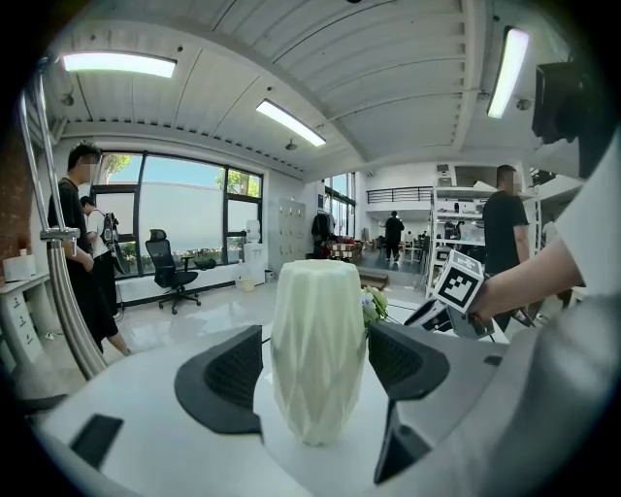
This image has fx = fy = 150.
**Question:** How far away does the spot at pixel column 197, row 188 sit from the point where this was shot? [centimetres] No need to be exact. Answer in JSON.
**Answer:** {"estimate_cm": 226}

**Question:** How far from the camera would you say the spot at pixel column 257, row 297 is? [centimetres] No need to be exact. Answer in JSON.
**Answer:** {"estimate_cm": 223}

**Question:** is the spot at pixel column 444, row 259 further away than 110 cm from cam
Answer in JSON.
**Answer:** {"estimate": true}

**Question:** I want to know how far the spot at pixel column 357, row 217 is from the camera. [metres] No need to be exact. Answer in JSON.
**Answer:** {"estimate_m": 6.04}

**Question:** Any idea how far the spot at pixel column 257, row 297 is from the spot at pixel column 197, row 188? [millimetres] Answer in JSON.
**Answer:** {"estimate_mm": 2349}

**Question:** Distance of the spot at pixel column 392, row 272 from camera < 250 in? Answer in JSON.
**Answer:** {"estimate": true}

